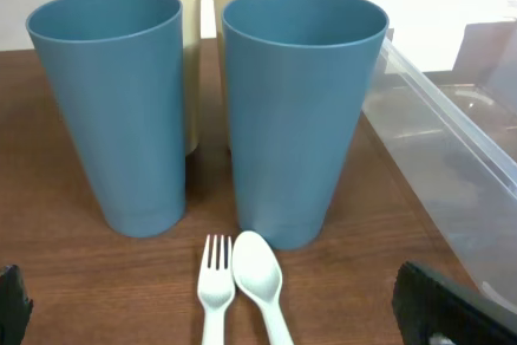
**Question:** Quick one: lateral offset from the jaws to the container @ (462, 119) (meters)? Number only. Use signs: + is right.
**Answer:** +0.153

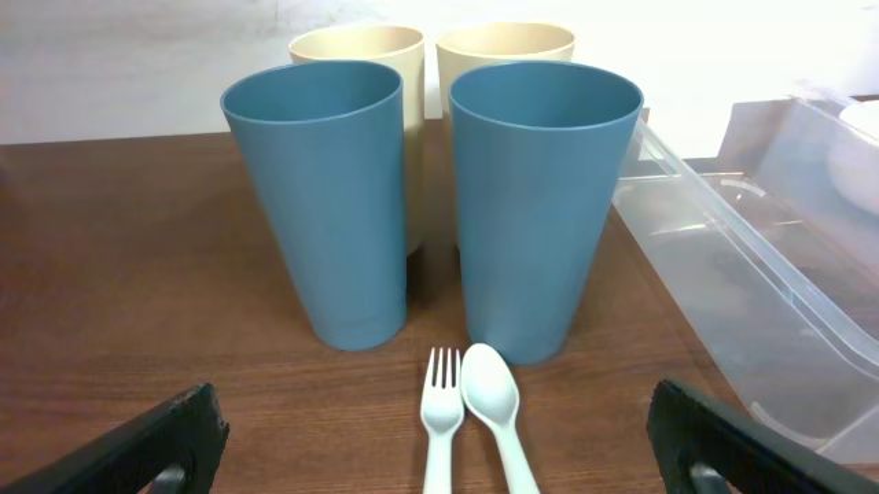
**Question:** Quick one: lateral offset from the jaws to the container @ (791, 365) (meters)? Number only. Count right as positive.
**Answer:** +0.167

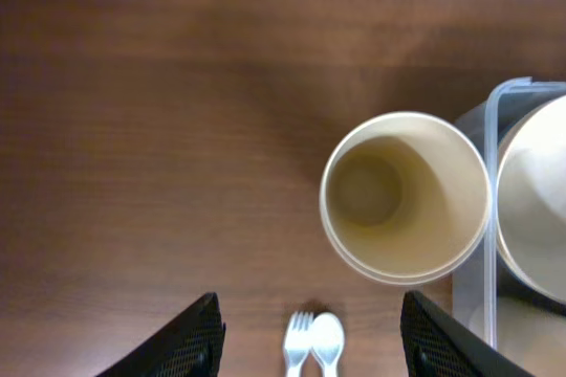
**Question:** Quick one: lateral offset from the jaws to the white fork (meters)? Number only. Positive means right.
**Answer:** -0.019

